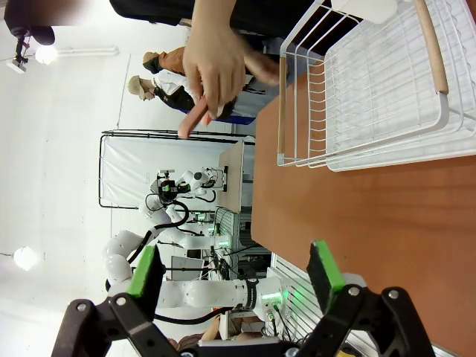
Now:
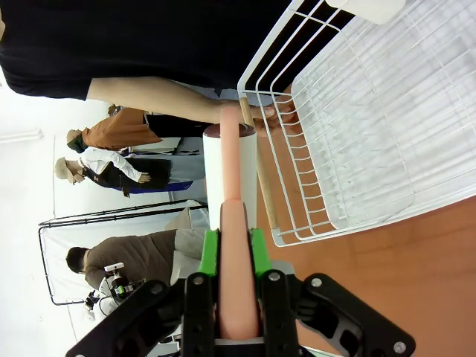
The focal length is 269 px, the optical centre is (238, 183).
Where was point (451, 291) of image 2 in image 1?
[389, 236]
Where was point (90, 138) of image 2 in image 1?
[166, 62]
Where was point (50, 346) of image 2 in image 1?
[85, 246]
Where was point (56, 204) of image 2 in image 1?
[122, 116]
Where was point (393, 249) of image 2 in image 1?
[360, 192]
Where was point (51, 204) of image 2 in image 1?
[116, 116]
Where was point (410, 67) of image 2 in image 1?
[398, 59]
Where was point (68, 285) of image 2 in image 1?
[118, 191]
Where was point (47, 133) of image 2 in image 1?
[123, 51]
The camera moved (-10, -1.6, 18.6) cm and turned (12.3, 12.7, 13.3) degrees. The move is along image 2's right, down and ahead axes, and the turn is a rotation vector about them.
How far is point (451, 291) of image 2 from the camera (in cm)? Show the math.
Same point in image 1: (389, 236)
Lens distortion: too large to triangulate
Estimated depth ≈ 27.1 cm
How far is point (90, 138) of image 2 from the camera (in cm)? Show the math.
Same point in image 1: (166, 62)
Lens distortion: too large to triangulate
Estimated depth ≈ 236.2 cm
